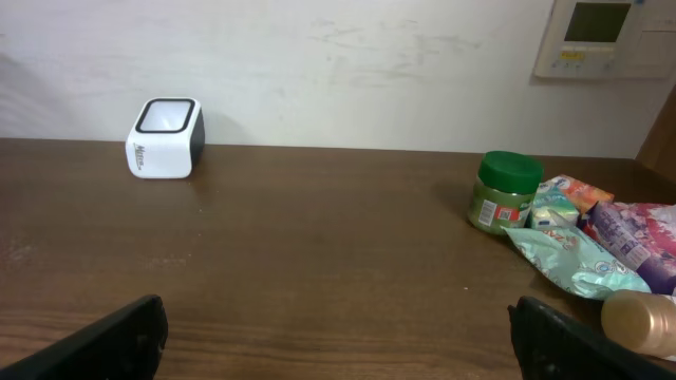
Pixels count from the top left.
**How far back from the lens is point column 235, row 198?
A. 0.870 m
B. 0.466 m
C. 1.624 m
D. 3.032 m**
B

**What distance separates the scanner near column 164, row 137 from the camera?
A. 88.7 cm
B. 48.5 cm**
B

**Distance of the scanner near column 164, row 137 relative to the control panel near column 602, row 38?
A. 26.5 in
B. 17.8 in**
A

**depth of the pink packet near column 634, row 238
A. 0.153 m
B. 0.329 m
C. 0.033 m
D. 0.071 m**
B

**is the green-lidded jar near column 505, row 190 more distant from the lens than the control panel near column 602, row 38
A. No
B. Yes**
A

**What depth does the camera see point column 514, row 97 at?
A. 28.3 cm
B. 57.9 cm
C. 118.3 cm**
B

